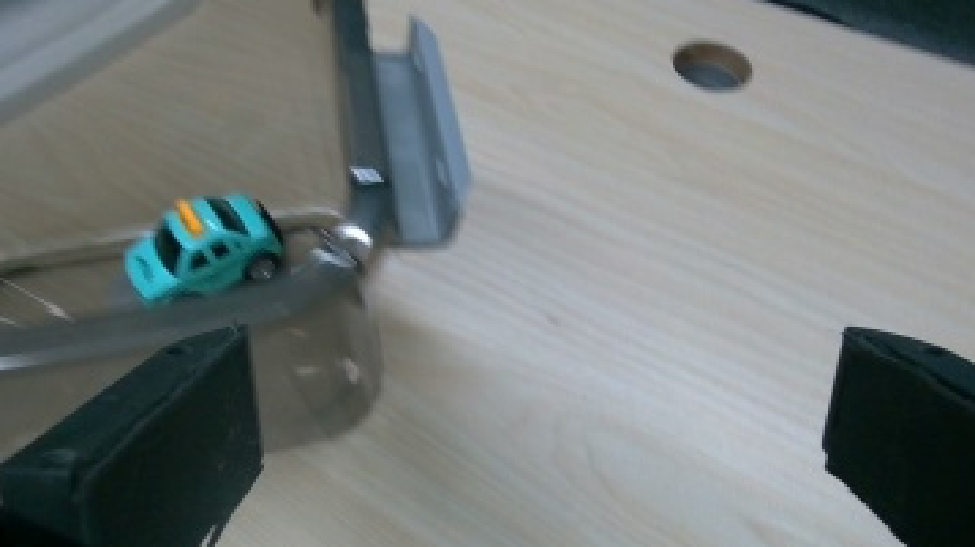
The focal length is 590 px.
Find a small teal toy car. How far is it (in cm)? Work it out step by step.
Location: (205, 249)
Endpoints: (125, 256), (278, 234)
Span in pixels = √((278 - 125)² + (256 - 234)²) = 155 px
Physical span ≈ 6.7 cm
Depth = focal length · physical span / span in pixels = 590 · 6.7 / 155 = 25.5 cm
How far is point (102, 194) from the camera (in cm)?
31.2
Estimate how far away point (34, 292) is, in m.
0.280
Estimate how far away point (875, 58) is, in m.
0.379
